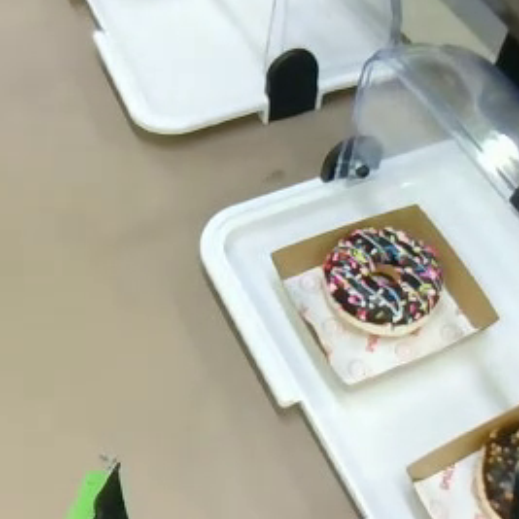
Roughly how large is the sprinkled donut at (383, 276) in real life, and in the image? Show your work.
True span ≈ 9.1 cm
Opposite edges: (325, 281), (442, 281)
Apparent span = 442 - 325 = 117 px
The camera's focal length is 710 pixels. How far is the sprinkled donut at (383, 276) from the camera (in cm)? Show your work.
Distance = focal length * true span / apparent span = 710 * 9.1 / 117 = 55.2 cm
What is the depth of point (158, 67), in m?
0.708
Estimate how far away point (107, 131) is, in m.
0.656
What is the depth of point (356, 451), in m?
0.493
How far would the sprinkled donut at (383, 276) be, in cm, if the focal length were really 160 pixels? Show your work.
Distance = focal length * true span / apparent span = 160 * 9.1 / 117 = 12.4 cm
